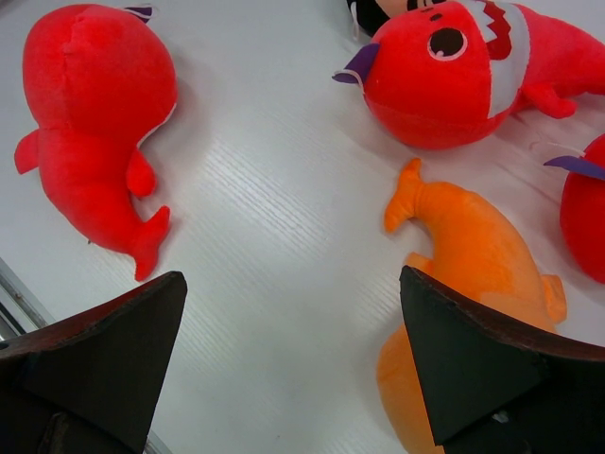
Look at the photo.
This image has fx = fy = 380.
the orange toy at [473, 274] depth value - 9.4 inches
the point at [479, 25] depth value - 9.4 inches
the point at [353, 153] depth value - 13.2 inches
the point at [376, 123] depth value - 13.4 inches
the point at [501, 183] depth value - 12.4 inches
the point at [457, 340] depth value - 3.7 inches
